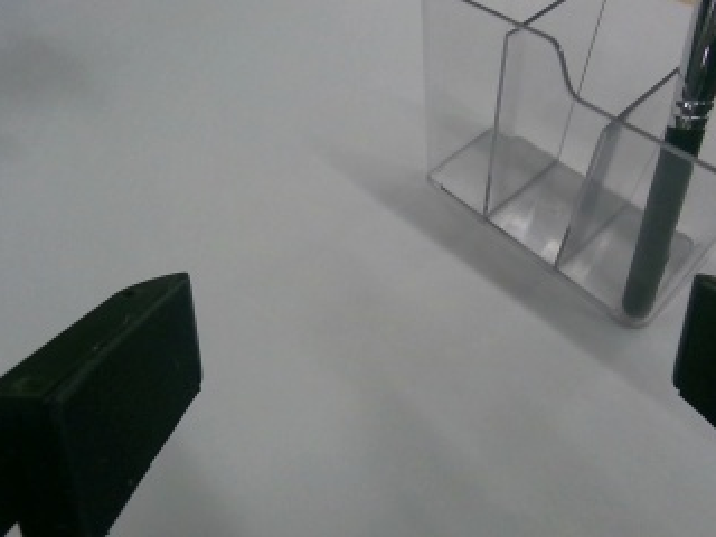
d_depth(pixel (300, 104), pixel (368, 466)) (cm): 12.4
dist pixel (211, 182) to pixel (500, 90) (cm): 16.7
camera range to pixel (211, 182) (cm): 27.3
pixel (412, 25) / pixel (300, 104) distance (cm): 10.6
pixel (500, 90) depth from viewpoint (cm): 17.1
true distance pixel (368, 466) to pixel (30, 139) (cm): 29.3
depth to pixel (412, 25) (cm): 33.7
